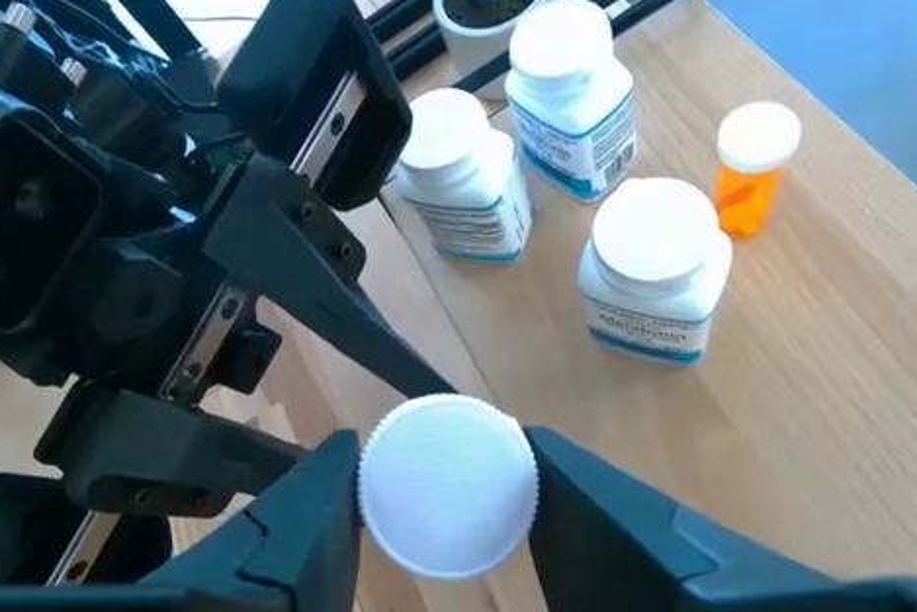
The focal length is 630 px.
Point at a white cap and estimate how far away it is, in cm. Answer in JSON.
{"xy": [759, 131], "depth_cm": 23.0}
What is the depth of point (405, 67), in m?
0.576
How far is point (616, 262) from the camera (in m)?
0.211
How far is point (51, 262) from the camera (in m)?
0.146
